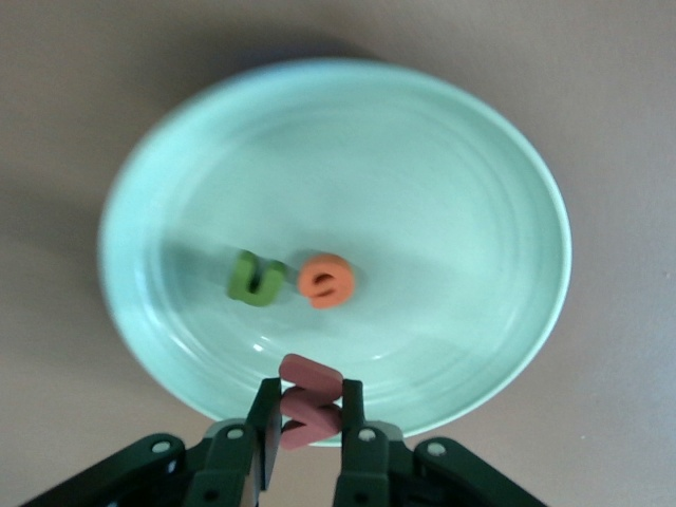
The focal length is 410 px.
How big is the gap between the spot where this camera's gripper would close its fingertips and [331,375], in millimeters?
21

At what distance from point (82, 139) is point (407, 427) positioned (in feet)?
0.69

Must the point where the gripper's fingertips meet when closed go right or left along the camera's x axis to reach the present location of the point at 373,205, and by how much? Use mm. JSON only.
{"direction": "right", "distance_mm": 25}

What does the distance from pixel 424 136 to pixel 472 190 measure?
32 mm

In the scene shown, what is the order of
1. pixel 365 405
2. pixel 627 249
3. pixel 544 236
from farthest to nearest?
pixel 365 405, pixel 627 249, pixel 544 236

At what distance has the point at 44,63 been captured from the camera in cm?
15.1

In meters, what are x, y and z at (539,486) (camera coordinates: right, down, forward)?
(0.146, 0.171, 0.299)

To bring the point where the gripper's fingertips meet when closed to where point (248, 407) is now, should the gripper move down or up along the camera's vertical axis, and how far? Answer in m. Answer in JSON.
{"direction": "down", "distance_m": 0.024}

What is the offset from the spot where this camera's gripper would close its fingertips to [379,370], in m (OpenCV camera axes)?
(0.032, 0.004, 0.061)

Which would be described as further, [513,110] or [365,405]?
[365,405]

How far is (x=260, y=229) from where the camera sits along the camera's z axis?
0.18 metres

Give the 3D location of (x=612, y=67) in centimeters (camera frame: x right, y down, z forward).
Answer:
(10.4, -7.2, 15.5)

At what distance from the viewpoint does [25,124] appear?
0.16 meters

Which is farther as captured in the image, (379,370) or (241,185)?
(379,370)

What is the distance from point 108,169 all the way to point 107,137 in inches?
0.54

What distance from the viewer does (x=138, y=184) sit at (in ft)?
0.49

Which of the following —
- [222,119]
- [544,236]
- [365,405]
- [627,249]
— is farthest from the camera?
[365,405]

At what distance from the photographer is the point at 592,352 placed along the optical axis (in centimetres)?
23.1

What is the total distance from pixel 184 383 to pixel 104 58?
151 mm

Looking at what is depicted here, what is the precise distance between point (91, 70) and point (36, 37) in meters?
0.02

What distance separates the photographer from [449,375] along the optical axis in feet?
0.72

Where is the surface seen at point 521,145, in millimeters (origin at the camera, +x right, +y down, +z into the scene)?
(63, -39, 143)

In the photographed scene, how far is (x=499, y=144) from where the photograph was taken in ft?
0.49

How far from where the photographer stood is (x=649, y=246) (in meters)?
0.20

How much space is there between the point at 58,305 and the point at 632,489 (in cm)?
40.3

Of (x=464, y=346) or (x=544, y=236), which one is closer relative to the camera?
(x=544, y=236)

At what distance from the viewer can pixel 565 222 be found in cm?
15.6
